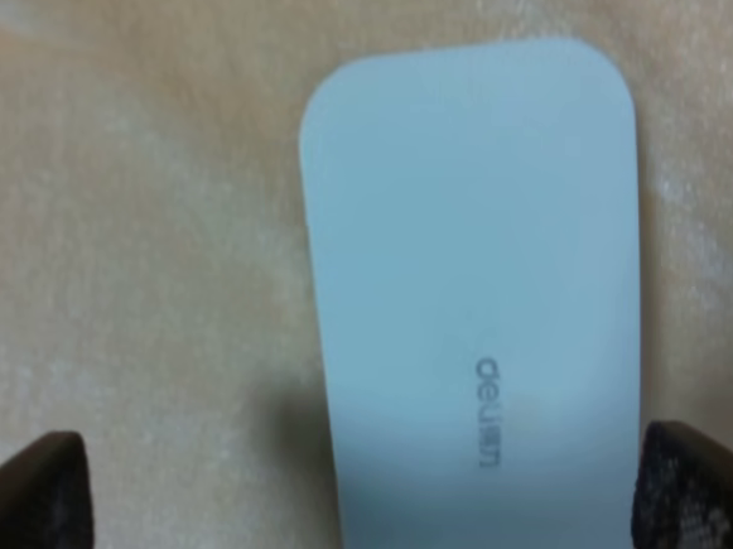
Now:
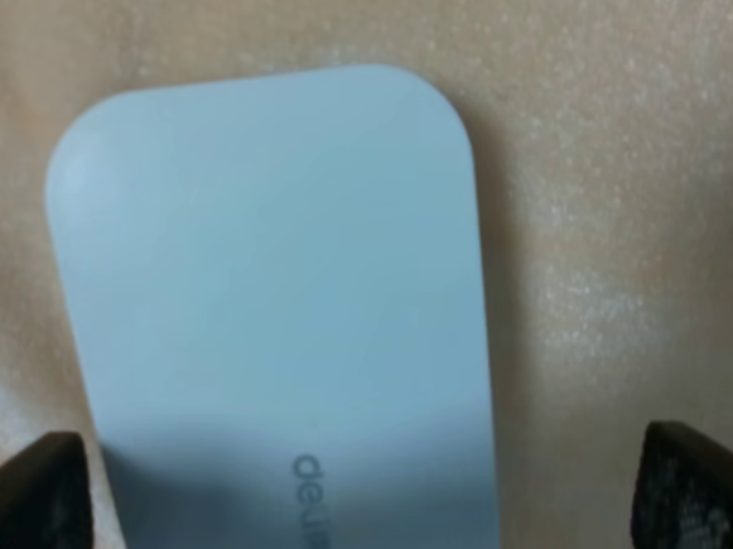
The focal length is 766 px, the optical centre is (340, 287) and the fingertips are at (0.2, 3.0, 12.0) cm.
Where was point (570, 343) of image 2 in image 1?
[686, 297]
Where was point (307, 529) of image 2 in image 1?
[483, 423]
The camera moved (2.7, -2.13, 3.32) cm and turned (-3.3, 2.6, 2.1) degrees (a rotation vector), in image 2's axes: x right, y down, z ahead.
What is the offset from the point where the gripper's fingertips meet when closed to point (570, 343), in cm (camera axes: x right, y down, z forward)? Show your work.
In image 1: (686, 297)
Lens distortion: small
Without the rotation = (686, 297) rotated by (3.3, -2.6, -2.1) degrees = (645, 241)
Parallax in y = 241 − 343 = -102 px
Pixels from centre = 241 − 287 = -46 px
Depth = (focal length × move down − pixels from centre × move ahead) / parallax = (766 × (-2.13) − (-46) × 3.32) / (-102) = (-1631.58 − (-152.72)) / (-102) = -1478.86 / (-102) = 14.5 cm
Right of the camera = (x − centre x) × depth / focal length = (570 − 340) × 14.5 / 766 = 4.4 cm
Down from the camera = (y − centre y) × depth / focal length = (343 − 287) × 14.5 / 766 = 1.1 cm
From the fingertips = (right, down, depth) − fingertips = (4.4, 1.1, 14.5) − (0.2, 3.0, 12.0) = (4.2, -1.9, 2.5) cm
Would the fingertips close on that exact spot? no
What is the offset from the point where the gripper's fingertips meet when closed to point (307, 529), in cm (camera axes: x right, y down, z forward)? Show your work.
In image 1: (483, 423)
Lens distortion: small
Without the rotation = (483, 423) rotated by (3.3, -2.6, -2.1) degrees = (450, 372)
Parallax in y = 372 − 529 = -157 px
Pixels from centre = 372 − 287 = 85 px
Depth = (focal length × move down − pixels from centre × move ahead) / parallax = (766 × (-2.13) − 85 × 3.32) / (-157) = (-1631.58 − 282.2) / (-157) = -1913.78 / (-157) = 12.2 cm
Right of the camera = (x − centre x) × depth / focal length = (307 − 340) × 12.2 / 766 = -0.5 cm
Down from the camera = (y − centre y) × depth / focal length = (529 − 287) × 12.2 / 766 = 3.9 cm
From the fingertips = (right, down, depth) − fingertips = (-0.5, 3.9, 12.2) − (0.2, 3.0, 12.0) = (-0.7, 0.9, 0.2) cm
Would the fingertips close on that exact spot? yes
